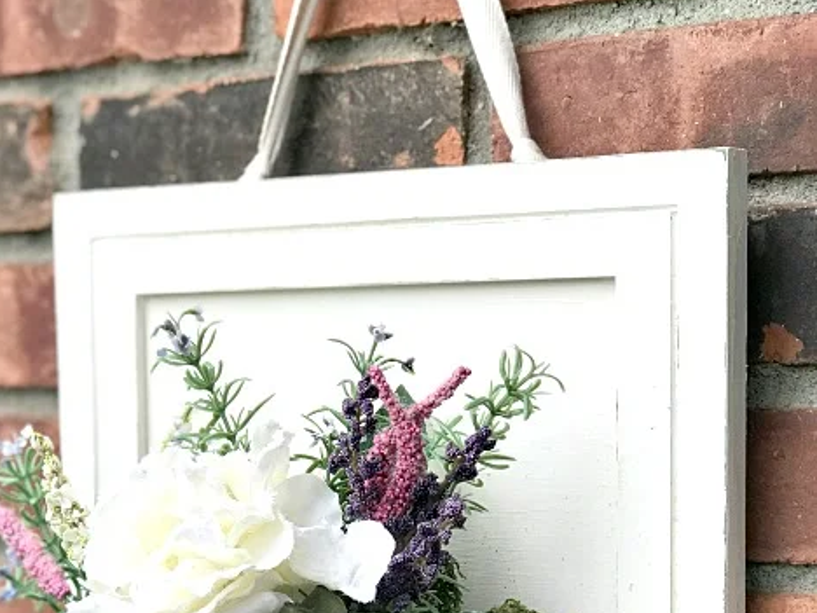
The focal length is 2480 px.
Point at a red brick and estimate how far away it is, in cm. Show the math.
Pixel: (238, 110)
Opposite edges: (81, 149), (465, 107)
Apparent size = sqrt((465 - 81)^2 + (149 - 107)^2) = 386 px
Real size: about 18.3 cm
Distance from the camera = focal length * real size / apparent size = 2480 * 18.3 / 386 = 117.6 cm
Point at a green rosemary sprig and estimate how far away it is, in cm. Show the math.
Pixel: (206, 390)
Opposite edges: (178, 316), (227, 453)
Apparent size = sqrt((227 - 178)^2 + (453 - 316)^2) = 145 px
Real size: about 6.2 cm
Distance from the camera = focal length * real size / apparent size = 2480 * 6.2 / 145 = 106.0 cm
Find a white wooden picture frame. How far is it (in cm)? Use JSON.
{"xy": [552, 514], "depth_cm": 109.1}
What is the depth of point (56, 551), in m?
1.088
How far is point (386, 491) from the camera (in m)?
1.016
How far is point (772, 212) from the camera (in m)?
1.057
